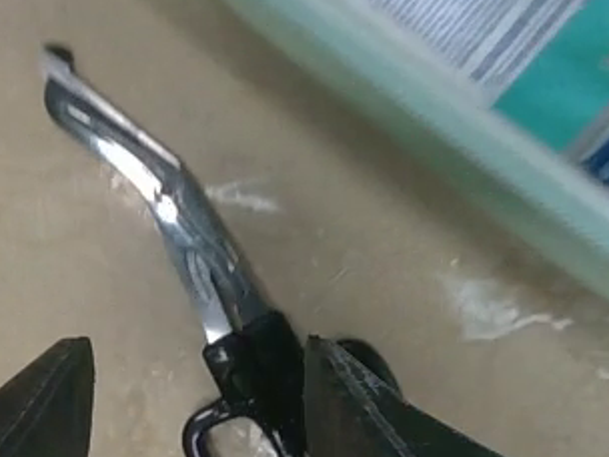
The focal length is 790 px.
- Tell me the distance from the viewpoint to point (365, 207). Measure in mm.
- 215 millimeters
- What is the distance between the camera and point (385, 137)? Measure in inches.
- 8.4 inches
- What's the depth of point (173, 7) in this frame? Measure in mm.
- 220 millimeters
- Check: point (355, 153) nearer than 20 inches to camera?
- Yes
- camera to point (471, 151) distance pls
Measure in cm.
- 12.9 centimeters
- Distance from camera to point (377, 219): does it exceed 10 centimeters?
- Yes
